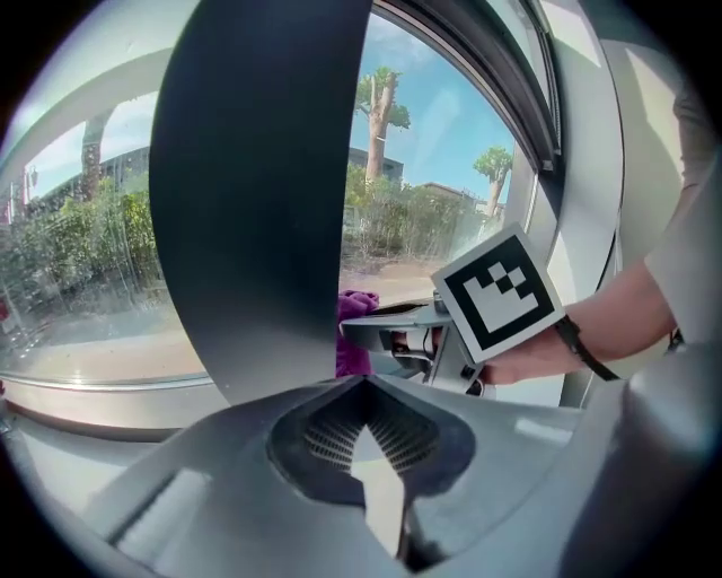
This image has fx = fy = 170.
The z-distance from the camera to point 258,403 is 6.3 cm.
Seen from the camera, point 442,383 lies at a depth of 11.5 cm.
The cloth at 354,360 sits 19.9 cm from the camera.
